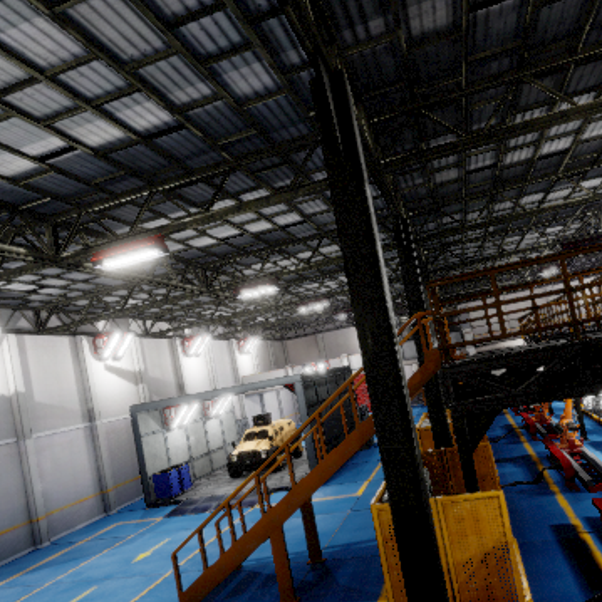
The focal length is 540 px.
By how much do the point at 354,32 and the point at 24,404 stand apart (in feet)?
59.0

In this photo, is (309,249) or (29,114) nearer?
(29,114)

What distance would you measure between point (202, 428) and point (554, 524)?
20.0 meters

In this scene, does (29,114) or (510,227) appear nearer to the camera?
(29,114)

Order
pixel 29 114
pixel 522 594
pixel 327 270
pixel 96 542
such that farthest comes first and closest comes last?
1. pixel 327 270
2. pixel 96 542
3. pixel 29 114
4. pixel 522 594

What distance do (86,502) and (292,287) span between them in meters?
14.4

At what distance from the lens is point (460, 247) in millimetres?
26487

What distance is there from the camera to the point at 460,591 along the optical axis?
24.9ft

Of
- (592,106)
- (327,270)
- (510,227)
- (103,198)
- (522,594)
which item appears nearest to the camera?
(522,594)

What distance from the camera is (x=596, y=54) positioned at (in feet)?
32.0

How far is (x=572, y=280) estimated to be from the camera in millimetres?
44074

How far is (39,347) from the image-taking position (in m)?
21.7

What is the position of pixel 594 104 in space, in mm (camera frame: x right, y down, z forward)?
(5126, -3358, 9642)

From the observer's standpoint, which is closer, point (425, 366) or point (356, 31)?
point (356, 31)

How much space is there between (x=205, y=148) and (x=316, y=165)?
2.93 meters

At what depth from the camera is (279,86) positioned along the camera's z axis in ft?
30.3

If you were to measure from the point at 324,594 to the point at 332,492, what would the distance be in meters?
8.98

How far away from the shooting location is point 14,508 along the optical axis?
18598 mm

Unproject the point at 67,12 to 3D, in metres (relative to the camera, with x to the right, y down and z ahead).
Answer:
(-2.75, -3.37, 6.81)

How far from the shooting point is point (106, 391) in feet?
81.8

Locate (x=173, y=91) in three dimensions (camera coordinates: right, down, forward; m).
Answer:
(-1.98, -3.22, 8.83)

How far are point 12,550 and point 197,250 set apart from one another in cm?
1225

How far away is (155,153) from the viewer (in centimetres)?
1078
